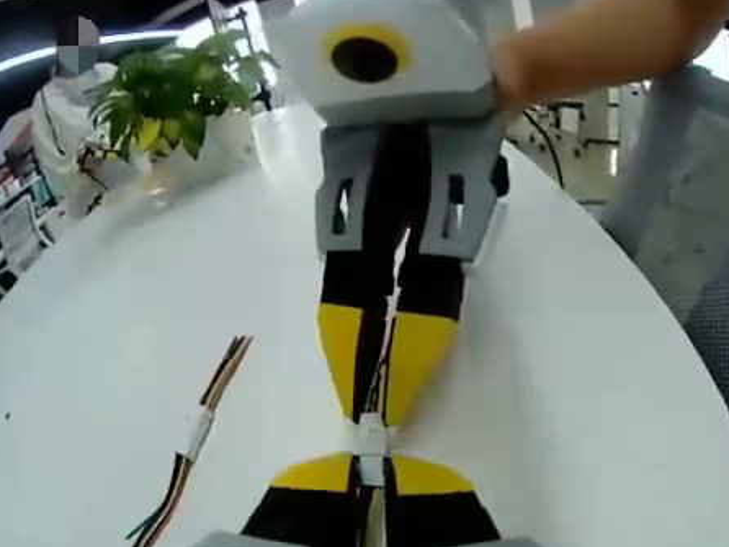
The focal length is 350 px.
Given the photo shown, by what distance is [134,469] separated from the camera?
0.481 feet

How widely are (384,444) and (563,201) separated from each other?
11.85 inches

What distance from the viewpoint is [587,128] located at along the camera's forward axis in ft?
9.100

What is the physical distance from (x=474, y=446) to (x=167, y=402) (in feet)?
0.612

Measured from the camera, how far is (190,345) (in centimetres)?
23.0

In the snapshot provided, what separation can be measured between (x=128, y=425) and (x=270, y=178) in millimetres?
431

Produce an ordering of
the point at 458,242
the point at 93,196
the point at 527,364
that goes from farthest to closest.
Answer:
1. the point at 93,196
2. the point at 527,364
3. the point at 458,242

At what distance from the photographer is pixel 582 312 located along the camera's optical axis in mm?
185

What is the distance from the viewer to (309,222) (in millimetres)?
353

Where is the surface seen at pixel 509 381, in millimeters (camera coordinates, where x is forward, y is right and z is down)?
(160, 74, 55)

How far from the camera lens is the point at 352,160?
148mm

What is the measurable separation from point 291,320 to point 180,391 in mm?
92

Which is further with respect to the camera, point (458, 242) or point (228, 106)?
point (228, 106)

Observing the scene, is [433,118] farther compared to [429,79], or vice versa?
[433,118]

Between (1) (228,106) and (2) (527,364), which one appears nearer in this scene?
(2) (527,364)

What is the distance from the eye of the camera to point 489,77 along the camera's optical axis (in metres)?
0.106

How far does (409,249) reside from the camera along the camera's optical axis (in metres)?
0.133

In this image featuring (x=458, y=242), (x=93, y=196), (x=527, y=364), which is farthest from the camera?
(x=93, y=196)

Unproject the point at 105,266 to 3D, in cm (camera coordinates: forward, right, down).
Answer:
(41.4, -39.2, -1.7)

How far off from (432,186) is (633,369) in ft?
0.488

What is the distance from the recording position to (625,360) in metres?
0.149

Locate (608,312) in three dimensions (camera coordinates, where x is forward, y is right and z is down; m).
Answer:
(0.179, 0.156, 0.022)

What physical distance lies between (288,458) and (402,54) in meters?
0.176
